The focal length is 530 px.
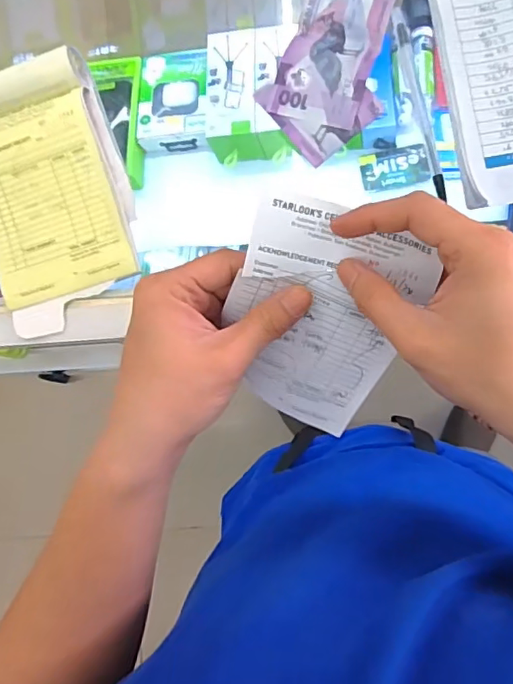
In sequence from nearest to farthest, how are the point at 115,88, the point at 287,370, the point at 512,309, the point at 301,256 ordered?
the point at 512,309 < the point at 301,256 < the point at 287,370 < the point at 115,88

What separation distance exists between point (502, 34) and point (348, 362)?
10.15 inches

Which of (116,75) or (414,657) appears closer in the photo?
(414,657)

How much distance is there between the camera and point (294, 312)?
0.288m

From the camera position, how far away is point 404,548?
0.330 metres

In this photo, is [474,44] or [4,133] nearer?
[474,44]

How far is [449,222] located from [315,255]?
0.078 metres

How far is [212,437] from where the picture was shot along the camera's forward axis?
4.329ft

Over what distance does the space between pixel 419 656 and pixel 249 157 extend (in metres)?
0.555

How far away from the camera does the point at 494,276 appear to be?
0.226 meters

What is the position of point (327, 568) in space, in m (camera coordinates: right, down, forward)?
(0.042, 0.128, 0.305)

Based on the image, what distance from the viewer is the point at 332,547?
1.078 ft

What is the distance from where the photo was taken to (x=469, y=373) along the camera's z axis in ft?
0.785

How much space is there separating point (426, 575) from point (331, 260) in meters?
0.183

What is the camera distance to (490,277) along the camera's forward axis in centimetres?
22.7

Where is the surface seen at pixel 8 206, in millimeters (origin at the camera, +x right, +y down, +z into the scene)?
(-185, -105, 422)

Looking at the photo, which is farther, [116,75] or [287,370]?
[116,75]

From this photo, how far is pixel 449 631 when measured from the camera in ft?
0.793

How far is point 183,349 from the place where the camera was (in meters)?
0.280

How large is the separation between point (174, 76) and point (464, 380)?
61.0cm

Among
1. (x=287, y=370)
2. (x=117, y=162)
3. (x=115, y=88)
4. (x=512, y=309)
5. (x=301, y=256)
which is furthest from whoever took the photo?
(x=115, y=88)

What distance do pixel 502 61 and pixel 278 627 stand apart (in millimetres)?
378

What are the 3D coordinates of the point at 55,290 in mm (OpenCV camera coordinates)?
(-148, -40, 418)
